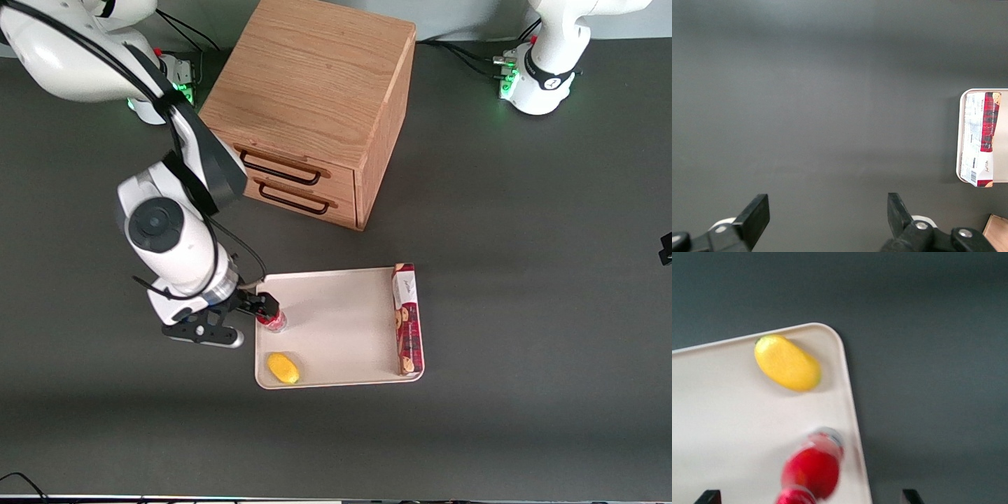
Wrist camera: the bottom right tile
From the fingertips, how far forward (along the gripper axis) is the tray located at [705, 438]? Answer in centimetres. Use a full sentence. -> Measured along the approach axis, the fingertips are short of the tray located at [705, 438] by 22.9cm.
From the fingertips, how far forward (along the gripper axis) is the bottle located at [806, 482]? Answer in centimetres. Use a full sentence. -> Measured along the approach axis, the fingertips are short of the bottle located at [806, 482] by 8.2cm.
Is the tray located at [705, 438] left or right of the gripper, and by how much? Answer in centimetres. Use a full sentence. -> With respect to the gripper tips, the lateral displacement of the tray located at [705, 438] is 14.7cm left.
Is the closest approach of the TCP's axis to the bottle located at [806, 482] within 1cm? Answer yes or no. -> No
